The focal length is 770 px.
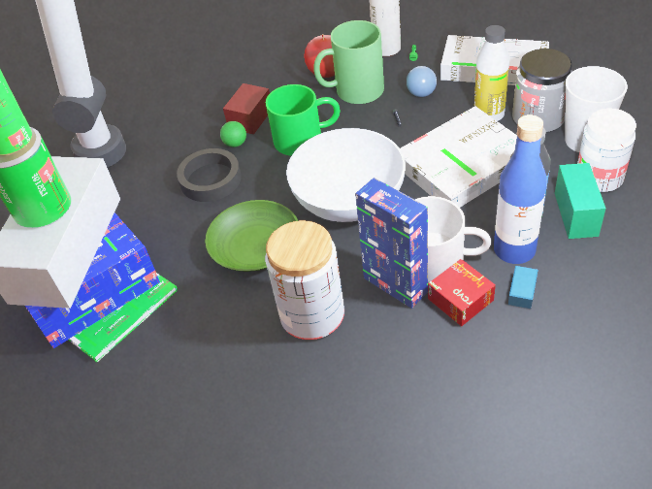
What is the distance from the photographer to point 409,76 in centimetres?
130.5

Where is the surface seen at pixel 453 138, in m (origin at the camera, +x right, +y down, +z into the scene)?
(0.202, -0.168, 1.207)

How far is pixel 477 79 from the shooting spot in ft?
4.018

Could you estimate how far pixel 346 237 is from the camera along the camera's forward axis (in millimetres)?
1135

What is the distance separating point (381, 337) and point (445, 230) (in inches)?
7.73

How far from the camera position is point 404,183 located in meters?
1.196

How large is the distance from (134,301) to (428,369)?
42.0 cm

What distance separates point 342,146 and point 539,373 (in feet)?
1.560

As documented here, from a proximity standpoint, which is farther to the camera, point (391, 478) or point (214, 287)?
point (214, 287)

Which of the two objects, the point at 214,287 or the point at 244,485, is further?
the point at 214,287

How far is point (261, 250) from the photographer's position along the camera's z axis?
112.9cm

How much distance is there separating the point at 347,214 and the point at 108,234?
33.1 cm

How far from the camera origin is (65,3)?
1081 millimetres

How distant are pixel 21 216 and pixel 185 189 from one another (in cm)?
30.4

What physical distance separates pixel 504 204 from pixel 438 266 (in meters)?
0.123

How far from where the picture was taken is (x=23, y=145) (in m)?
0.896

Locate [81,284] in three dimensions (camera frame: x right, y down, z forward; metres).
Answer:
(-0.316, 0.052, 1.009)

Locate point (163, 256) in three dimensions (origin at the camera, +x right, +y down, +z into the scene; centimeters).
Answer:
(-24.0, 1.8, 114.7)

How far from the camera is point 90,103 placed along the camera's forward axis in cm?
120.6

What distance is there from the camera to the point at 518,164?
3.117 feet
